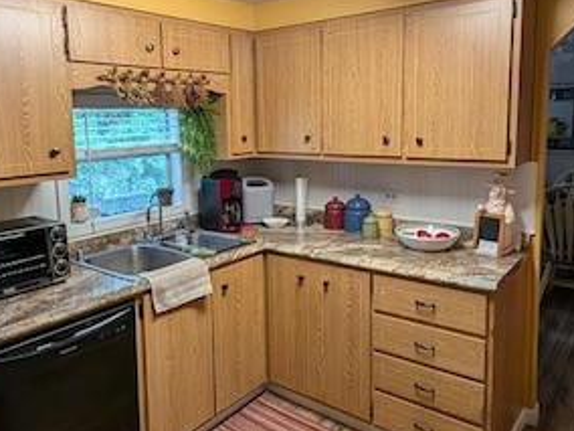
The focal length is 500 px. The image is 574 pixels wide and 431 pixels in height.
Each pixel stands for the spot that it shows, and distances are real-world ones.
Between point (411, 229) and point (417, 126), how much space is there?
25.9 inches

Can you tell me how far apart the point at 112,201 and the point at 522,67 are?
220cm

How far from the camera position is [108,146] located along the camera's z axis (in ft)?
8.90

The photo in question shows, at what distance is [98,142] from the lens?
266 cm

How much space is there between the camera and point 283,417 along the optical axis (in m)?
2.80

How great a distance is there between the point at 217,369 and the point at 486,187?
5.65ft

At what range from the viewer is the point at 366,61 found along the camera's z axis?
2.65 m

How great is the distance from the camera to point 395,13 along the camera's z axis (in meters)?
2.52

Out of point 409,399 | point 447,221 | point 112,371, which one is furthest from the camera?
point 447,221

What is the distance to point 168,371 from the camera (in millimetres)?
2361

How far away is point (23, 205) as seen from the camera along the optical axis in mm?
2333

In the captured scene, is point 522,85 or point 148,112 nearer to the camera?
point 522,85

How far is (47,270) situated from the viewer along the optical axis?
2.09 metres

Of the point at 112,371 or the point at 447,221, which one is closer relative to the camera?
the point at 112,371

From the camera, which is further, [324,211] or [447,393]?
[324,211]

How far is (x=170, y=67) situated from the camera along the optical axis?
257 centimetres

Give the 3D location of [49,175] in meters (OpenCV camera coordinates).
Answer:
(-1.02, -0.18, 2.08)

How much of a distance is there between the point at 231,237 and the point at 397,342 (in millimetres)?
1090

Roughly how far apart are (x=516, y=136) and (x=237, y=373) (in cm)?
184

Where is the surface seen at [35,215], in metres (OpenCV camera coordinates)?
(-1.23, -0.01, 2.38)

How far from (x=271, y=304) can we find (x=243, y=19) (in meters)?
1.71

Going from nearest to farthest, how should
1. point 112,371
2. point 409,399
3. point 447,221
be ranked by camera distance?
point 112,371
point 409,399
point 447,221

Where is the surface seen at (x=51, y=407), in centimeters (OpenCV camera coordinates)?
(-88, 71, 188)
